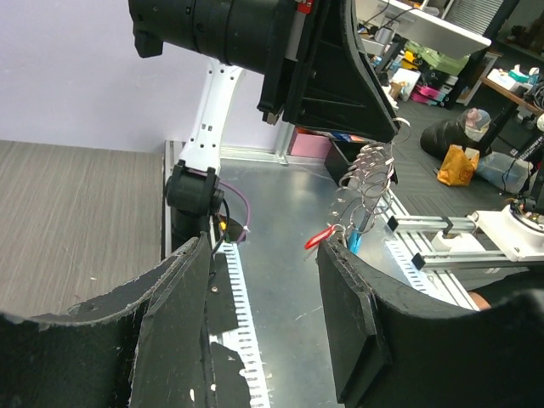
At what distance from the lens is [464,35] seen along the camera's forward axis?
0.78 meters

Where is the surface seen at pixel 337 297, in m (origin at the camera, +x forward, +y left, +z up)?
(0.110, -0.022, -0.030)

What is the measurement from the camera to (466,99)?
447.2 centimetres

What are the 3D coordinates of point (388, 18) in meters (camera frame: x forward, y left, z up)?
(0.805, -0.283, 0.457)

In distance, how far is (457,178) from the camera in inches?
112.29

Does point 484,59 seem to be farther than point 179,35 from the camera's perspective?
Yes

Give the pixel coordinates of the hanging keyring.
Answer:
[371,180]

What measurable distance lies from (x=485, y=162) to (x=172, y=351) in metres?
3.56

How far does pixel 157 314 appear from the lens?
3.05 inches

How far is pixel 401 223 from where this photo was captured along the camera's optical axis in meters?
0.76

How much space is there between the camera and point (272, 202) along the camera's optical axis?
742mm

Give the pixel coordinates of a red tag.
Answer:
(322, 237)

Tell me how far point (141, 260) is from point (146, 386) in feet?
1.67

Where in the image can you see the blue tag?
[353,242]

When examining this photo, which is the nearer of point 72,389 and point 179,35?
point 72,389

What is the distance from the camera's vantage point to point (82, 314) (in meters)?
0.07

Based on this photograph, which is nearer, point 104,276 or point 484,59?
point 104,276

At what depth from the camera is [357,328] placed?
0.289 ft

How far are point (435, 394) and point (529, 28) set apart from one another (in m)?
5.14

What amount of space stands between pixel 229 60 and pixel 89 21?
0.54m
